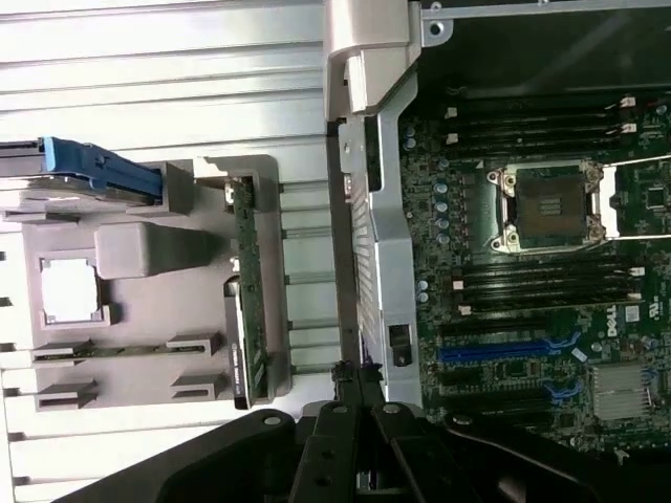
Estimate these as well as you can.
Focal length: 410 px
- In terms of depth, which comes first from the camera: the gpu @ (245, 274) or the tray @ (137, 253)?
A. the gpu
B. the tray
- B
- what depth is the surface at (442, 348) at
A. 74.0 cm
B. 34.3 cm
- B
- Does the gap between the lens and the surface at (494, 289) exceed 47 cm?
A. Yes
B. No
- B
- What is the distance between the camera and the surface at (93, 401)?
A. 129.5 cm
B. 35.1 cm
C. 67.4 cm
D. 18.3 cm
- B
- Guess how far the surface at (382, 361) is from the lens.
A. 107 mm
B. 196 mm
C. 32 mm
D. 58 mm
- B
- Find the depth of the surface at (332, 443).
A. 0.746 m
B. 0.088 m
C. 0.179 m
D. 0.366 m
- B
